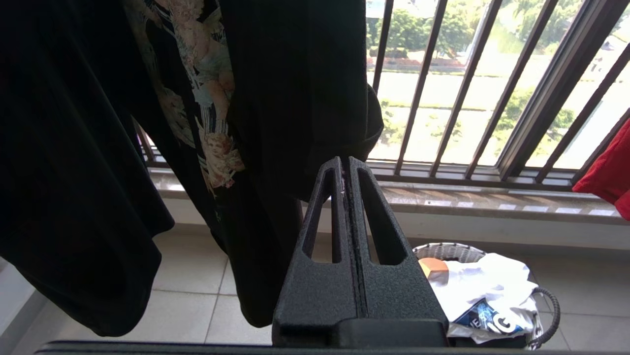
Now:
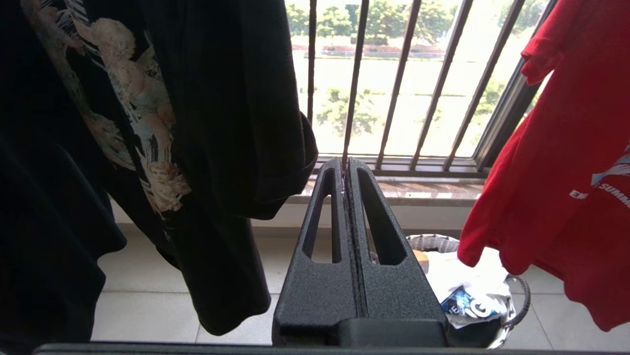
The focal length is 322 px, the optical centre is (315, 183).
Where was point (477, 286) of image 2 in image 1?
[500, 300]
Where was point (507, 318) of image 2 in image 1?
[533, 336]
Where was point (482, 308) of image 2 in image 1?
[506, 323]
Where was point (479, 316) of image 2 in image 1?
[503, 332]
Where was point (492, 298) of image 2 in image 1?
[517, 312]
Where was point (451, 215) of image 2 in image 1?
[472, 225]
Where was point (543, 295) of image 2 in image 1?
[572, 315]
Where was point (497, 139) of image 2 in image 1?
[518, 152]
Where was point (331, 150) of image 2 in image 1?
hidden
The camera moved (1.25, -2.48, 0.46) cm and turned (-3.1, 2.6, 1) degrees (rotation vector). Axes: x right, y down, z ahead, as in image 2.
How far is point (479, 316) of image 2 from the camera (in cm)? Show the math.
Same point in image 1: (503, 332)
Lens distortion: small
Corrected for the turn = (503, 332) rotated by (3.1, -2.6, -1) degrees = (482, 305)
Shift in y = 305 − 316 = -11 px
Pixels from centre = 305 − 183 = 122 px
Depth = (focal length × move down − pixels from centre × move ahead) ÷ shift = (322 × (-2.48) − 122 × 0.46) ÷ (-11) = (-798.56 − 56.12) ÷ (-11) = -854.68 ÷ (-11) = 77.7 cm
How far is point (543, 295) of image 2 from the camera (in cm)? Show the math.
Same point in image 1: (572, 315)
Lens distortion: small
Corrected for the turn = (572, 315) rotated by (3.1, -2.6, -1) degrees = (546, 287)
Shift in y = 287 − 295 = -8 px, too small to triangulate
Estimated depth ≈ 121.1 cm
